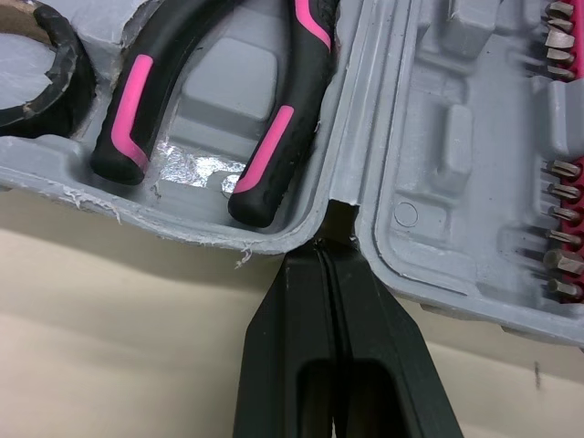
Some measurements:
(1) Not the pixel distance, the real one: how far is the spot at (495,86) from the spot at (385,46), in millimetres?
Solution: 49
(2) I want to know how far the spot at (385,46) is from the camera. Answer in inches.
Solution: 4.3
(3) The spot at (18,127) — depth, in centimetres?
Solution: 8.4
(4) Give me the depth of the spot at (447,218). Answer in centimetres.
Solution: 10.9
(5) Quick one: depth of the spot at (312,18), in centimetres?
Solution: 10.6
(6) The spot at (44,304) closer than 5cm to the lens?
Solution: no
